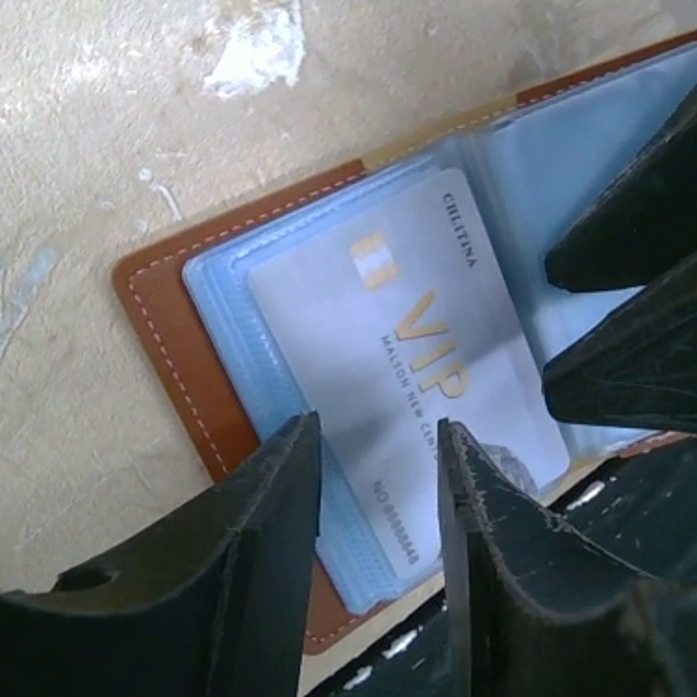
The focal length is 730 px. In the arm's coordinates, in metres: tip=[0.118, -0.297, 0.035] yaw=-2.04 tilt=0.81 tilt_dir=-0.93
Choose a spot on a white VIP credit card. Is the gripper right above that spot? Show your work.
White VIP credit card: pixel (390, 314)
Spot straight below the gripper: (351, 418)
Offset right in the picture ≈ 0.008 m
Offset up in the picture ≈ 0.023 m
Picture right, in the arm's axes = (cos(yaw), sin(yaw)) = (cos(-2.04), sin(-2.04)) = (-0.452, -0.892)
Picture up, in the arm's axes = (-sin(yaw), cos(yaw)) = (0.892, -0.452)
Move = offset right × picture right + offset up × picture up = 0.008 × (-0.452, -0.892) + 0.023 × (0.892, -0.452) = (0.017, -0.018) m
New position = tip + move = (0.118, -0.297) + (0.017, -0.018) = (0.135, -0.315) m
Distance to move = √(0.017² + (-0.018)²) = 0.025 m
Lined up (within 0.02 m)? 0.025 ≥ 0.02, so no
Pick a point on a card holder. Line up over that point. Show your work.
Card holder: pixel (521, 123)
Spot straight below the gripper: (351, 418)
Offset right in the picture ≈ 0.038 m
Offset up in the picture ≈ 0.065 m
Picture right, in the arm's axes = (cos(yaw), sin(yaw)) = (cos(-2.04), sin(-2.04)) = (-0.452, -0.892)
Picture up, in the arm's axes = (-sin(yaw), cos(yaw)) = (0.892, -0.452)
Move = offset right × picture right + offset up × picture up = 0.038 × (-0.452, -0.892) + 0.065 × (0.892, -0.452) = (0.041, -0.063) m
New position = tip + move = (0.118, -0.297) + (0.041, -0.063) = (0.159, -0.360) m
Distance to move = √(0.041² + (-0.063)²) = 0.075 m
Lined up to begin with (within 0.02 m)? 0.075 ≥ 0.02, so no
